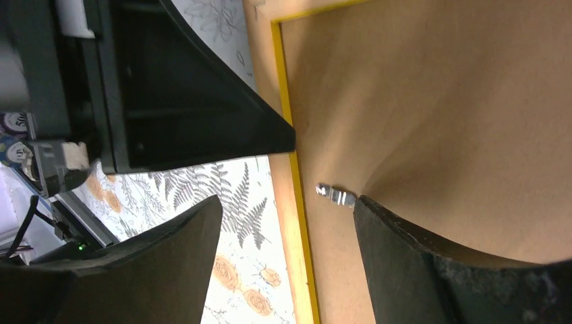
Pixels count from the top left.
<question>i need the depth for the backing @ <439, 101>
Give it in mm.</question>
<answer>The backing @ <439, 101> sits about 127 mm away.</answer>
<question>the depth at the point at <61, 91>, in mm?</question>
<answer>Around 97 mm.</answer>
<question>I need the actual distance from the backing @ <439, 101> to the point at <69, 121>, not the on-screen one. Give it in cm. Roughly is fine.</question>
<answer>Estimated: 15 cm.</answer>
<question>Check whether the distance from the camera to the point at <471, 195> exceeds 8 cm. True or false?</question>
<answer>True.</answer>
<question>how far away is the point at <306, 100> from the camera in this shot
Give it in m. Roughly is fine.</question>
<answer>The point at <306, 100> sits about 0.16 m away.</answer>
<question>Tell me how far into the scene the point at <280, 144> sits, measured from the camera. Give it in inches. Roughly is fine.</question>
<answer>That's 6 in.</answer>
